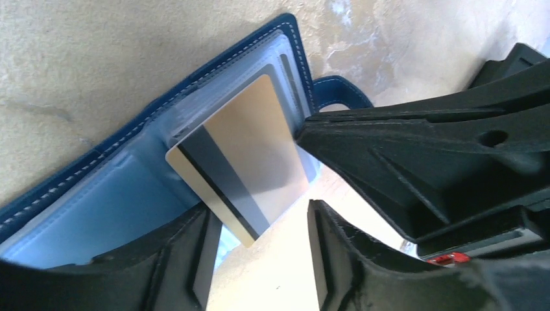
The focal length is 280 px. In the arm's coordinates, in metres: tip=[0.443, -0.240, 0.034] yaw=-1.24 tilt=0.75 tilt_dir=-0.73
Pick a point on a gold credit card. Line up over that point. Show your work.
Gold credit card: at (235, 160)
Going straight down, the gripper lands at: (261, 201)
Offset right in the image ≈ -0.015 m
Offset up in the image ≈ 0.030 m
Image right, in the arm's axes = (cos(yaw), sin(yaw)) = (cos(-1.24), sin(-1.24)) = (0.325, -0.946)
Image up, in the arm's axes = (-sin(yaw), cos(yaw)) = (0.946, 0.325)
Move = offset right · image right + offset up · image up = -0.015 · (0.325, -0.946) + 0.030 · (0.946, 0.325) = (0.024, 0.024) m
Goal = tip + move = (0.443, -0.240) + (0.024, 0.024) = (0.467, -0.216) m
Distance to move = √(0.024² + 0.024²) = 0.034 m
Already lined up (within 0.02 m)? 0.034 ≥ 0.02, so no
